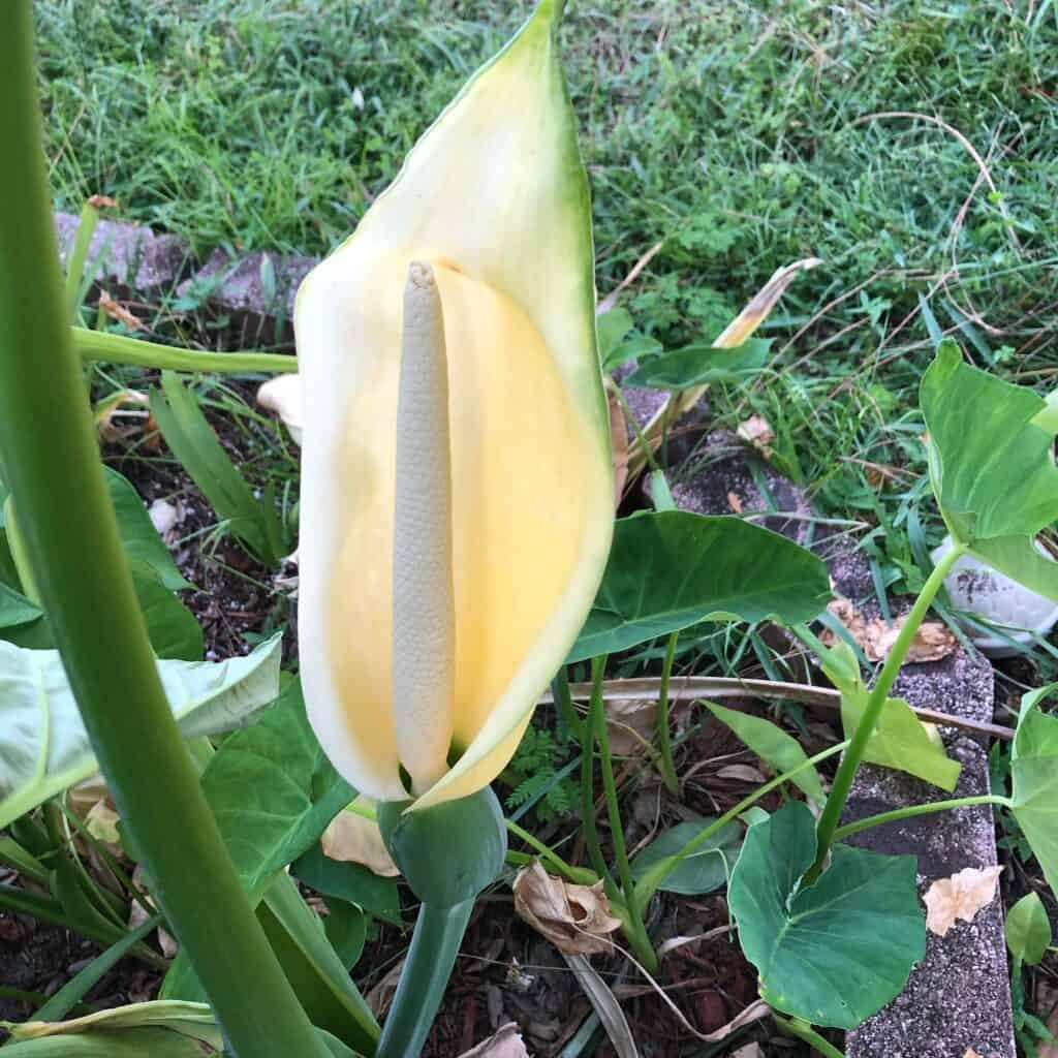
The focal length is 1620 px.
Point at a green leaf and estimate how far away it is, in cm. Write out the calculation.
Pixel: (697, 579)
Edges: (596, 596), (820, 562)
Size in the image = √((820 − 596)² + (596 − 562)²) = 227 px
True size ≈ 8.2 cm
Depth = focal length × true size ÷ size in the image = 1620 × 8.2 ÷ 227 = 58.5 cm
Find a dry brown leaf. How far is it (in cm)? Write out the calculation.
Pixel: (888, 634)
Edges: (825, 628), (955, 649)
Size in the image = √((955 − 825)² + (649 − 628)²) = 132 px
True size ≈ 6.4 cm
Depth = focal length × true size ÷ size in the image = 1620 × 6.4 ÷ 132 = 78.5 cm
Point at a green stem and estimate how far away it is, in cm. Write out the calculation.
Pixel: (874, 712)
Edges: (804, 883), (957, 543)
Size in the image = √((957 − 804)² + (883 − 543)²) = 373 px
True size ≈ 13.8 cm
Depth = focal length × true size ÷ size in the image = 1620 × 13.8 ÷ 373 = 59.9 cm
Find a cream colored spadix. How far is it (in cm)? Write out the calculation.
Pixel: (426, 540)
Edges: (416, 261), (422, 790)
Size in the image = √((422 − 416)² + (790 − 261)²) = 529 px
True size ≈ 14.8 cm
Depth = focal length × true size ÷ size in the image = 1620 × 14.8 ÷ 529 = 45.3 cm
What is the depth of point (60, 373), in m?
0.342
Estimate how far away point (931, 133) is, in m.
1.108
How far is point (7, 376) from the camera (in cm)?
34.1
